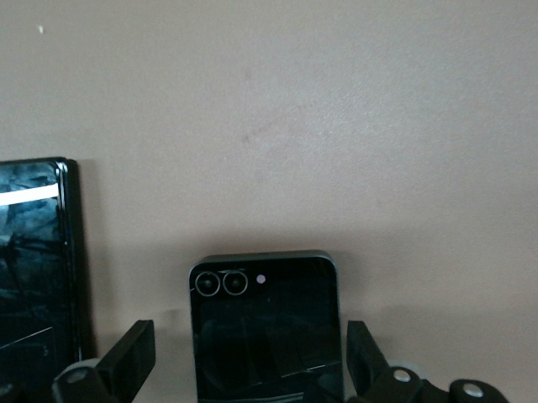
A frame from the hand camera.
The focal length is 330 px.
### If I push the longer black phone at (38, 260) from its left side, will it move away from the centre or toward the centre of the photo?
Toward the centre.

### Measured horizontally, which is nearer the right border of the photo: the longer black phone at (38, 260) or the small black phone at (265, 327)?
The small black phone.

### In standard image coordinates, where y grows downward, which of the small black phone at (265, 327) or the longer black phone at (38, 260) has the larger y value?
The small black phone.

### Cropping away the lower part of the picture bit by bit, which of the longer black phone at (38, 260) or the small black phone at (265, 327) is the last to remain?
The longer black phone.

